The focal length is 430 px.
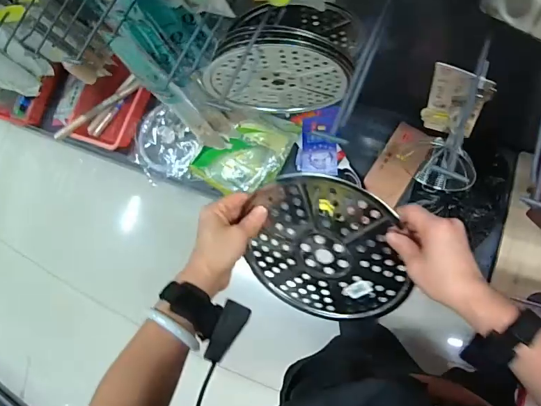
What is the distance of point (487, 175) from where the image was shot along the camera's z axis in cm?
97.5

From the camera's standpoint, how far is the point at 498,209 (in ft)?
3.169

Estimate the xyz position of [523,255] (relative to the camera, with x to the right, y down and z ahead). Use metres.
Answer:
(0.633, 0.132, 0.941)

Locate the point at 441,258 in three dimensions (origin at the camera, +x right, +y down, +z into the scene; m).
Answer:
(0.153, 0.050, 0.361)

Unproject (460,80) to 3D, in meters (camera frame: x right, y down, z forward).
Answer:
(0.244, -0.163, 0.506)

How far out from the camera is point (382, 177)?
42.64 inches

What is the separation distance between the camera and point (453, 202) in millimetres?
980

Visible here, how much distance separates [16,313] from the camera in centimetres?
157.6

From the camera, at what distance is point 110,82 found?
129.3 cm

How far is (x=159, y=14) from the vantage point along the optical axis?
0.596 metres

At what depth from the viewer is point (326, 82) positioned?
613mm

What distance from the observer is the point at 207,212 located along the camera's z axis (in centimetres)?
47.3
